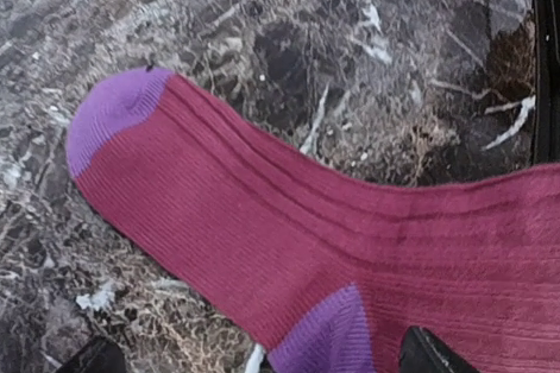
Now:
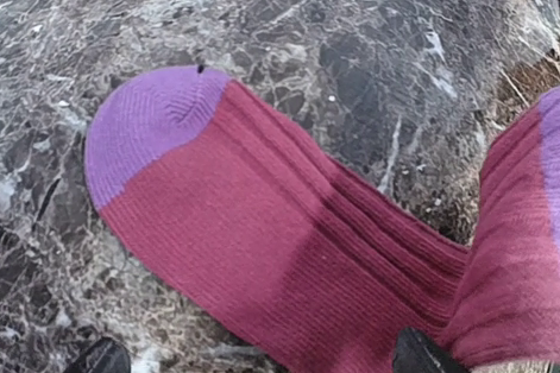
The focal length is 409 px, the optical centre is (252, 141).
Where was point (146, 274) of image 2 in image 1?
[107, 226]
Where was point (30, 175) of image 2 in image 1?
[30, 161]
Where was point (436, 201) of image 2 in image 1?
[362, 155]
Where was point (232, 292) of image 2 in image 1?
[166, 235]
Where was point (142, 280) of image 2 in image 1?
[104, 230]
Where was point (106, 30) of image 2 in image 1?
[84, 49]
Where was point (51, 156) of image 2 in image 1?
[44, 146]
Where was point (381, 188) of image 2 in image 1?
[303, 147]
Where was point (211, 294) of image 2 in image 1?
[149, 236]
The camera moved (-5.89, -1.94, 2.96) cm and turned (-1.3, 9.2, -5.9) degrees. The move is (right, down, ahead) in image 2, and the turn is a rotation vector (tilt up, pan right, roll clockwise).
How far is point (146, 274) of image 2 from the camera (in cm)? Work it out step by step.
Match in image 1: (107, 226)
Lens distortion: too large to triangulate
Depth by eye ≈ 13.1 cm
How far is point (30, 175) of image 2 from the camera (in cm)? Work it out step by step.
Match in image 1: (30, 161)
Lens distortion: too large to triangulate
Depth by eye ≈ 13.7 cm
